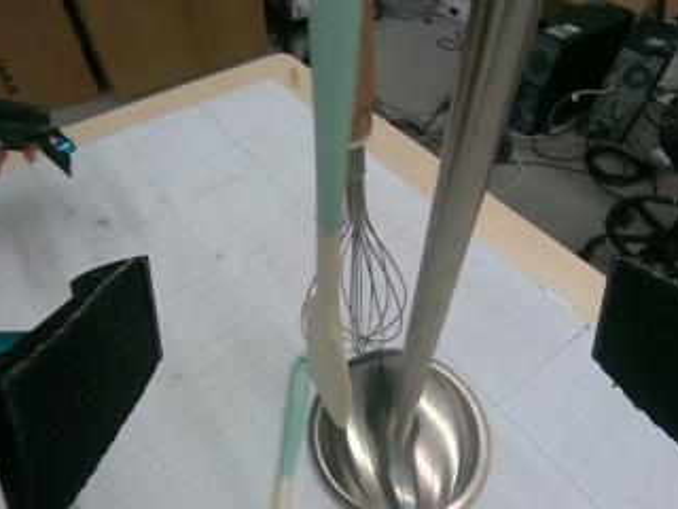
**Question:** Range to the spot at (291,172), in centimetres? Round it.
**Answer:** Looks like 60 centimetres.

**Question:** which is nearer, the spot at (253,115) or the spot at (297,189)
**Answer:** The spot at (297,189), it seems.

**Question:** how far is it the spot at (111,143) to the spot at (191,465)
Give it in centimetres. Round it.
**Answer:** roughly 48 centimetres

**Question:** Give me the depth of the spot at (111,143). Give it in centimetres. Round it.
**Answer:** 64 centimetres from the camera.

